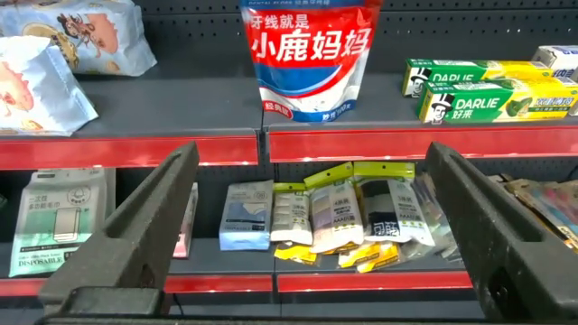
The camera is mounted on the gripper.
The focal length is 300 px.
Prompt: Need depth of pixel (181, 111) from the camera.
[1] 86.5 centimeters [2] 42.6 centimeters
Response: [2]

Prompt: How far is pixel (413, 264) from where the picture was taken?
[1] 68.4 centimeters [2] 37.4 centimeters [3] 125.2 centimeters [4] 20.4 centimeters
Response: [1]

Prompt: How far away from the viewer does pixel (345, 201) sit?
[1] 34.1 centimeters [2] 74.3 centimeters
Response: [2]

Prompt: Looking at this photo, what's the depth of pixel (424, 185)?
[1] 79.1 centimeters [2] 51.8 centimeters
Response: [1]

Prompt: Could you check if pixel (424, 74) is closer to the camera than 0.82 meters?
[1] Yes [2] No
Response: [1]

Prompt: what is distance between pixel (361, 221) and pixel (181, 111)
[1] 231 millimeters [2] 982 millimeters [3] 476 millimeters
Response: [3]

